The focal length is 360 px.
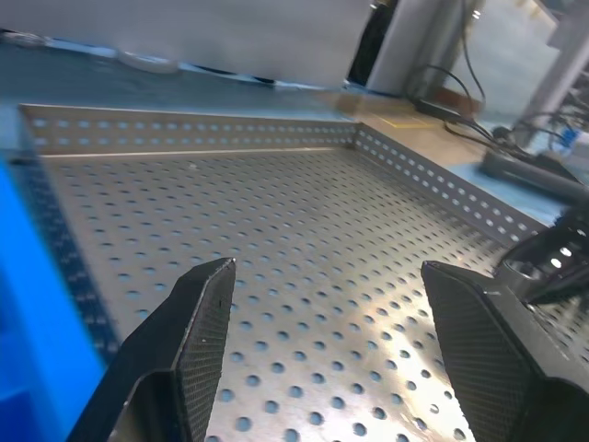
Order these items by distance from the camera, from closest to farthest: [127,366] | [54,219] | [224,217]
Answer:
[127,366] → [54,219] → [224,217]

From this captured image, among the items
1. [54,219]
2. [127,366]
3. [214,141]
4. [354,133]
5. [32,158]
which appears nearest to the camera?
[127,366]

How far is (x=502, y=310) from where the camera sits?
71 millimetres

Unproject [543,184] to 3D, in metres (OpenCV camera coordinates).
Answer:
(0.436, -0.074, 0.624)

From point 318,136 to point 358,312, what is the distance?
29.6cm

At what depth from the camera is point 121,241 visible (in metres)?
0.223

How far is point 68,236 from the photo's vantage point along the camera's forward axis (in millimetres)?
172

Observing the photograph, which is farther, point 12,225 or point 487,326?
point 12,225

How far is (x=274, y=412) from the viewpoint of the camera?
15.8 cm

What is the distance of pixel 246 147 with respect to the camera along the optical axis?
0.401 meters

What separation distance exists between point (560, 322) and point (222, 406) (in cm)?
27.1

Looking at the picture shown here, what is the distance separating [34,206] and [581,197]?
76.0 centimetres

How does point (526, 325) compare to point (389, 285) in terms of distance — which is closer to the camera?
point (526, 325)

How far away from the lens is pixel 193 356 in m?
0.069

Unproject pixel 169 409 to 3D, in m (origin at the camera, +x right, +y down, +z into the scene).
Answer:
(-0.022, 0.032, 0.063)

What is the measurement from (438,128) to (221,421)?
0.877 metres

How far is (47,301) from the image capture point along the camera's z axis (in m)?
0.114

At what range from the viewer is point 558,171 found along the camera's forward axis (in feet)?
2.093

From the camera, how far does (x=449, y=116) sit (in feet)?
3.284

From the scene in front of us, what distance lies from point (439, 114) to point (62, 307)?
1.067 metres

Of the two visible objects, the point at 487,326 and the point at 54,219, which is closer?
the point at 487,326

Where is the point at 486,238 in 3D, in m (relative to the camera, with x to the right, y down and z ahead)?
(0.203, 0.013, 0.380)

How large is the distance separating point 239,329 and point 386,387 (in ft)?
0.266
